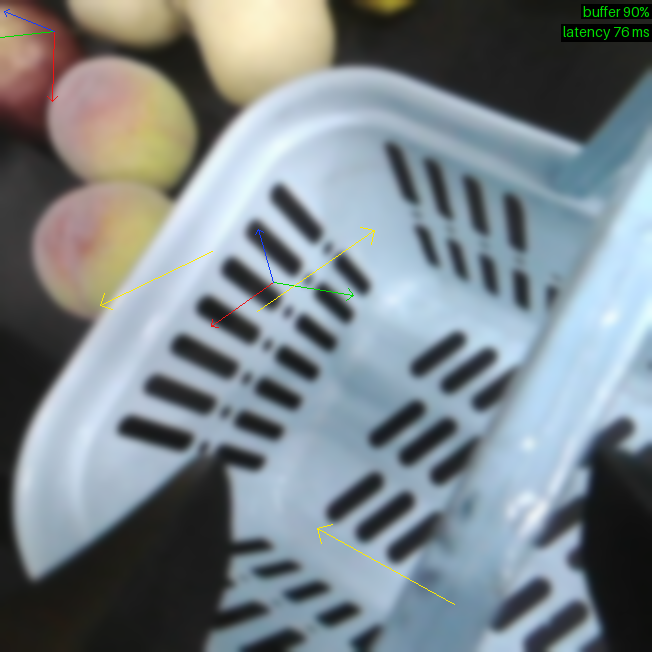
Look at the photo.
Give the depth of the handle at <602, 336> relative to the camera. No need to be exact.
approximately 4 inches
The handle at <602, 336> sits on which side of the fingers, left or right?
right
